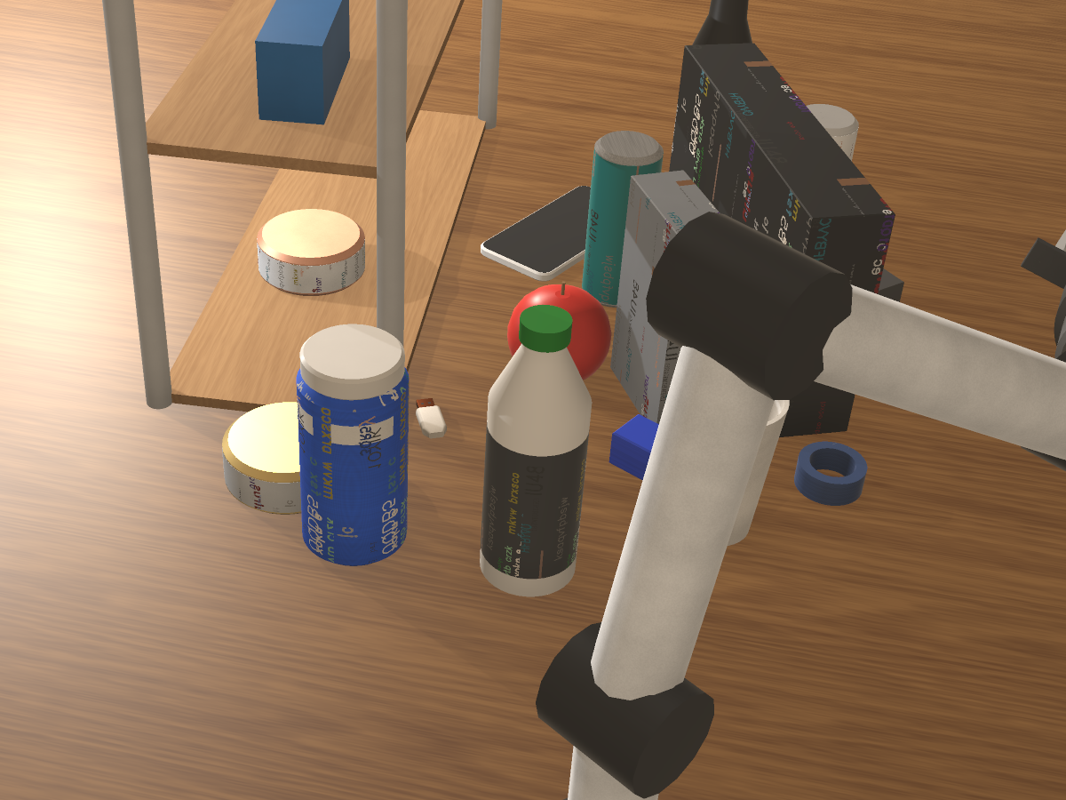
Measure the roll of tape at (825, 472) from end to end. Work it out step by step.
True size ≈ 4.6 cm
Endpoints: (796, 466), (863, 480)
Size in pixels = √((863 - 796)² + (480 - 466)²) = 68 px
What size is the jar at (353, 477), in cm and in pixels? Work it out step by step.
True size ≈ 15.3 cm
Endpoints: (353, 324), (353, 565)
Size in pixels = 565 - 324 = 241 px
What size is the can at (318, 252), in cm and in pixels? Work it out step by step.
True size ≈ 8.3 cm
Endpoints: (258, 252), (364, 252)
Size in pixels = 364 - 258 = 106 px
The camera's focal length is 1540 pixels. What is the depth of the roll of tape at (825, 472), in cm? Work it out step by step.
Distance from the camera = focal length × true size / size in pixels = 1540 × 4.6 / 68 = 104.2 cm
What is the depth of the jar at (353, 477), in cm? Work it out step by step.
Distance from the camera = focal length × true size / size in pixels = 1540 × 15.3 / 241 = 97.8 cm
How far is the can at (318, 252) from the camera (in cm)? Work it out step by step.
Distance from the camera = focal length × true size / size in pixels = 1540 × 8.3 / 106 = 120.6 cm
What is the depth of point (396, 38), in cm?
90.9
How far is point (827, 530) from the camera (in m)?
1.03
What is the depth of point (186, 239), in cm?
128.2
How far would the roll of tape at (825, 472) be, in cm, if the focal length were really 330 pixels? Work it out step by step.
Distance from the camera = focal length × true size / size in pixels = 330 × 4.6 / 68 = 22.3 cm
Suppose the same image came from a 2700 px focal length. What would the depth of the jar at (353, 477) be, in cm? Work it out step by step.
Distance from the camera = focal length × true size / size in pixels = 2700 × 15.3 / 241 = 171.4 cm
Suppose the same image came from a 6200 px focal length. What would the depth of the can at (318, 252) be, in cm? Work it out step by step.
Distance from the camera = focal length × true size / size in pixels = 6200 × 8.3 / 106 = 485.5 cm
